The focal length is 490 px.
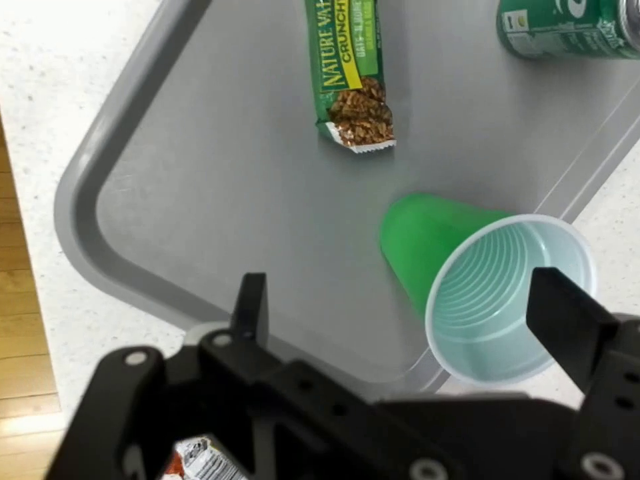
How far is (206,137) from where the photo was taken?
0.299m

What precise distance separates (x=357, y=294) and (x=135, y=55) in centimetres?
21.3

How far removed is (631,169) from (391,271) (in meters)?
0.200

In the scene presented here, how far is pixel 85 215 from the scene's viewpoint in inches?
11.47

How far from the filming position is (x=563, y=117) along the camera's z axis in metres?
0.345

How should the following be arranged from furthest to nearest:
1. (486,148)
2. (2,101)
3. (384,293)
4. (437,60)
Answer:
(384,293) > (486,148) > (437,60) > (2,101)

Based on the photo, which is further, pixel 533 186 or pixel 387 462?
pixel 533 186

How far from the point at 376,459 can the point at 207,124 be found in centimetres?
25.9

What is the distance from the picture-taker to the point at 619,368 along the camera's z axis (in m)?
0.094

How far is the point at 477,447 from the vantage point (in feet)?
0.272

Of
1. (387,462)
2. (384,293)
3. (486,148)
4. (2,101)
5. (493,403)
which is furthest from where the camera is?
(384,293)

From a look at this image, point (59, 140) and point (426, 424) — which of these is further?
point (59, 140)

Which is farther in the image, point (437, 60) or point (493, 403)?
point (437, 60)

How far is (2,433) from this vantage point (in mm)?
1279

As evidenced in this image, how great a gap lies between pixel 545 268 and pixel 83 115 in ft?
0.848

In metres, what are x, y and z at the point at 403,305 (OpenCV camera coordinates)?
(0.063, 0.050, 0.370)

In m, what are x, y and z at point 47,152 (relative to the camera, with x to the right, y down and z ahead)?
(-0.162, -0.052, 0.284)

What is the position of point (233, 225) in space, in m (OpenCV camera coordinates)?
(-0.057, -0.010, 0.321)

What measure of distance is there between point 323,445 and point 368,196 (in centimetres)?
26.4

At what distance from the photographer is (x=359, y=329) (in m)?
0.368

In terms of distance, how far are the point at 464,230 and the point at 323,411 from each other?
0.170 m

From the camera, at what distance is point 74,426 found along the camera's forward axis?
0.085m

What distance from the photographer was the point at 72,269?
1.018 ft
